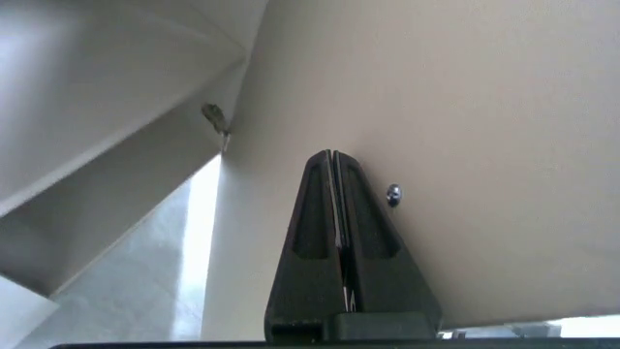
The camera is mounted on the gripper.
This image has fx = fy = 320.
(1) For the log: distance between point [108, 307] and point [129, 314] (inches)?
Solution: 1.6
(2) How far off is point [97, 322] from whoever took this picture (inches)?
Solution: 22.0
(3) So how far away from us is point [108, 307] in this picture (inches)?
Solution: 22.5
(4) Say the depth of point [129, 314]. (in inches)
Solution: 23.2
